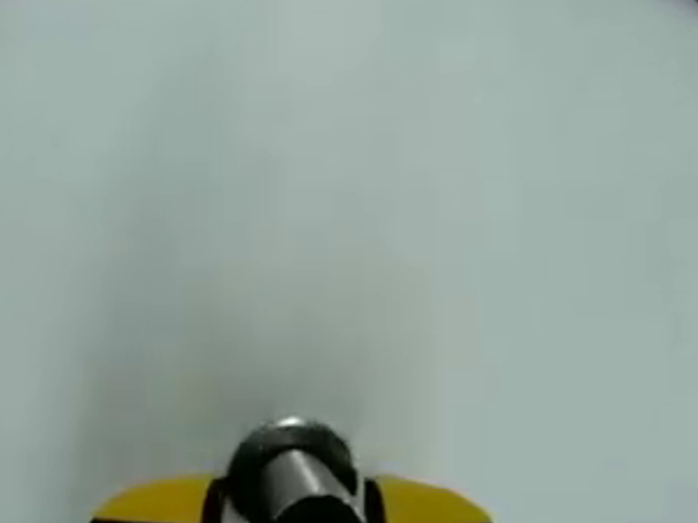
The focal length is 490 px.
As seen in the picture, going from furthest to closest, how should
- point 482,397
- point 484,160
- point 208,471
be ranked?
point 484,160
point 482,397
point 208,471

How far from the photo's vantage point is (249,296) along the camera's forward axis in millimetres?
148

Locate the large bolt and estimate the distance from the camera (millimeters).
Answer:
[300,501], 76 millimeters

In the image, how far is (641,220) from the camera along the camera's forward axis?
0.187m

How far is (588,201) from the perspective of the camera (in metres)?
0.183

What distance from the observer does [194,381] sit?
0.454 ft

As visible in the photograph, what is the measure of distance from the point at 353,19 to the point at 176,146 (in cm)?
9.0

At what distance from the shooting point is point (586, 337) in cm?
16.8

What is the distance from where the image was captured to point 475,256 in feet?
0.545

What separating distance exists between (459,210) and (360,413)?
7.7 centimetres

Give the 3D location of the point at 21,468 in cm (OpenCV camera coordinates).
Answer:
(-10.1, 6.7, 11.9)

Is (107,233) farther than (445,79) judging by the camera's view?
No

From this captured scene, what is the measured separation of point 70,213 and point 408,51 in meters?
0.141

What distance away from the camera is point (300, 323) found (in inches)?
5.87

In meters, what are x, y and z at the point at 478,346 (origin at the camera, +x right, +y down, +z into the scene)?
(0.044, 0.028, 0.158)

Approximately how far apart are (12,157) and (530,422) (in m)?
0.206

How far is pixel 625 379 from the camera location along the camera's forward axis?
0.168m

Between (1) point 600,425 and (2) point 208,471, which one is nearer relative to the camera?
(2) point 208,471
